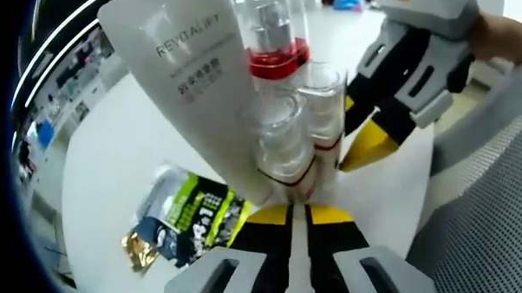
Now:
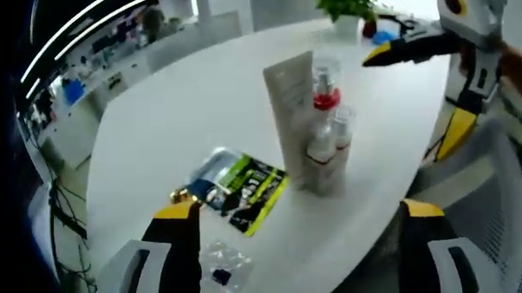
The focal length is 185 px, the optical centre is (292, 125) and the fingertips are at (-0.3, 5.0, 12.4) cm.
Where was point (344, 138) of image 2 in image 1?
[331, 127]
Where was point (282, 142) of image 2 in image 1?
[205, 156]
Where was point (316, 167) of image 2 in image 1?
[285, 190]
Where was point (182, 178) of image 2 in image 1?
[131, 216]
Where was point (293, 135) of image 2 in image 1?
[221, 140]
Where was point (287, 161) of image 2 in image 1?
[231, 182]
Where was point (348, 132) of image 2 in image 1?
[337, 113]
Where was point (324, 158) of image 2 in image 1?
[292, 173]
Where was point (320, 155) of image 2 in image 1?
[282, 170]
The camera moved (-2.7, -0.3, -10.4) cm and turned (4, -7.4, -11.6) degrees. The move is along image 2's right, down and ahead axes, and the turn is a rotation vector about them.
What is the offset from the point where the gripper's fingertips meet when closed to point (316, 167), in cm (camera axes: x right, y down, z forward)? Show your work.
Match in image 1: (285, 190)
Lens distortion: small
With the camera's turn undone = (285, 190) rotated by (-4, 7.4, 11.6) degrees = (294, 204)
Parallax in y = 204 - 167 = 37 px
Pixels from centre = 204 - 125 = 79 px
Depth = (focal length * move down - pixels from centre * move ahead) / parallax = (185 * (-0.3) - 79 * (-10.4)) / 37 = (-55.5 - (-821.6)) / 37 = 766.1 / 37 = 20.7 cm
Right of the camera ~ 2.8 cm
Down from the camera ~ 4.8 cm
From the fingertips = (right, down, depth) - fingertips = (2.8, 4.8, 20.7) - (-0.3, 5.0, 12.4) = (3.1, -0.2, 8.3) cm
Between the fingers? no
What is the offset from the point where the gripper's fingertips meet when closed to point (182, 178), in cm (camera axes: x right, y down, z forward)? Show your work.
Match in image 1: (131, 216)
Lens distortion: too large to triangulate
Estimated depth ~ 28.2 cm
Right of the camera ~ -19.9 cm
Down from the camera ~ 9.5 cm
From the fingertips = (right, down, depth) - fingertips = (-19.9, 9.5, 28.2) - (-0.3, 5.0, 12.4) = (-19.6, 4.5, 15.8) cm
Between the fingers? no
